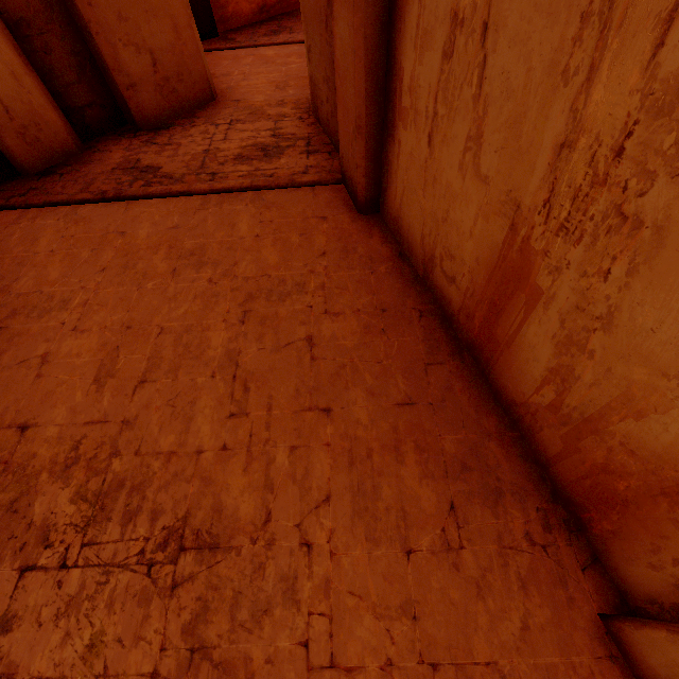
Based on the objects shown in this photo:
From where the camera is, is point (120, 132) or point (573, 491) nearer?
point (573, 491)

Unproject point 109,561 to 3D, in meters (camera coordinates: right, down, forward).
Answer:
(-1.75, 1.69, 2.59)

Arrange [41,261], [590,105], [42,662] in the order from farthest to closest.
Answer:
[41,261] → [42,662] → [590,105]

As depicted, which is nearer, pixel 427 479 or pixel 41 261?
pixel 427 479

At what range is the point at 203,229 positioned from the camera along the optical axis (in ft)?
15.9

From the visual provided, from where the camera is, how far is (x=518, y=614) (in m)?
2.27

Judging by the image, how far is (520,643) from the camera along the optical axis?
2.19 metres

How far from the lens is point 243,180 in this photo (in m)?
5.45

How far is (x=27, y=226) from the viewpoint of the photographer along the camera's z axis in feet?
16.9

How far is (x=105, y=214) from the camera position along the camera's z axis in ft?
17.1

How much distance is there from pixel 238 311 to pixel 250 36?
10.5 meters

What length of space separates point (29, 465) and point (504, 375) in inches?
169

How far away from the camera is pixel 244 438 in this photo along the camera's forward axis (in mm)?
3072

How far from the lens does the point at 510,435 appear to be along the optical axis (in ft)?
9.66

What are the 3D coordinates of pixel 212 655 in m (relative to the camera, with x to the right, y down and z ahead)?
(-0.84, 2.09, 2.25)

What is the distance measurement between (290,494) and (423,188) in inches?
122

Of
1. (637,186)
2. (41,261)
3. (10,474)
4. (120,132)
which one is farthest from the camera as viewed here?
(120,132)

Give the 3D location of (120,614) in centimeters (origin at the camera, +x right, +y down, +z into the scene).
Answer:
(-155, 195, 240)

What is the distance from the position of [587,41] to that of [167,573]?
4.03m

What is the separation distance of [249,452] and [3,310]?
3.80 metres

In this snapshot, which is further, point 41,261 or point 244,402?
point 41,261

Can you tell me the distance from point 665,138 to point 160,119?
8.22 m

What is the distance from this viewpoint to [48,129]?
233 inches
